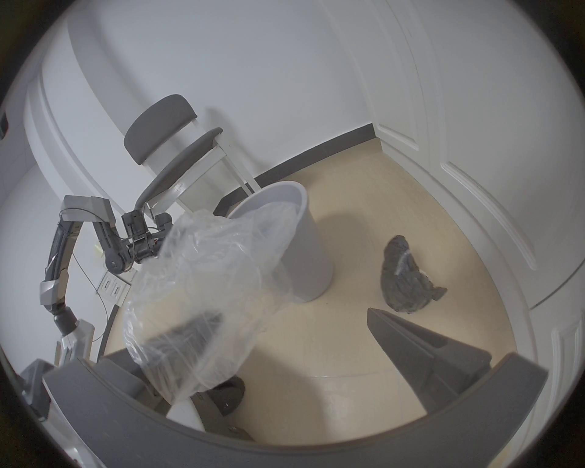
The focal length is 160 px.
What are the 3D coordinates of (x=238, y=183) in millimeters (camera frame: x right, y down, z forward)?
(-377, -354, 1035)

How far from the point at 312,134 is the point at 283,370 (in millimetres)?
1024

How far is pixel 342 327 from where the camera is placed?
0.313 meters

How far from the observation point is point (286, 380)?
0.282 metres

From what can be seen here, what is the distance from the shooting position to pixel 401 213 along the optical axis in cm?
41.1

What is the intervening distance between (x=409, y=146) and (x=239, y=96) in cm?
83.1

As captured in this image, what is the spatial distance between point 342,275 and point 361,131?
0.825 metres

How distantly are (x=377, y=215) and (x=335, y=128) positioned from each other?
61.8 centimetres

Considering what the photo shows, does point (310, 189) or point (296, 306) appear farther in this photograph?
point (310, 189)

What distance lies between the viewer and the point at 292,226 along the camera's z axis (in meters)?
0.229

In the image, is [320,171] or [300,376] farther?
[320,171]

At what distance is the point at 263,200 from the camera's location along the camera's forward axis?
38.7 cm

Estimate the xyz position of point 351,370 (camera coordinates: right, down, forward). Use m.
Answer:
(0.119, 0.273, 0.243)

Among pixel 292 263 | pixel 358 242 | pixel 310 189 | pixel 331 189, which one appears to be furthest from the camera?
pixel 310 189

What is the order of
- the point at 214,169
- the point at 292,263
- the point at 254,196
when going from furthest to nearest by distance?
the point at 214,169 → the point at 254,196 → the point at 292,263

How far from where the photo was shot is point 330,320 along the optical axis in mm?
336

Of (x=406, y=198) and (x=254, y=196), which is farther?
(x=406, y=198)

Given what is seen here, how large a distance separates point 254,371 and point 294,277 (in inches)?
11.53

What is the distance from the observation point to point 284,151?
874mm

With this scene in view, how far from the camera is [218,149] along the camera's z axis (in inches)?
17.52

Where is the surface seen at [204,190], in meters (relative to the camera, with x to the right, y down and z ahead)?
(-0.602, -0.299, 0.970)

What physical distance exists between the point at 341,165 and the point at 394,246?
0.654 m

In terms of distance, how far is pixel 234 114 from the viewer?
2.322ft
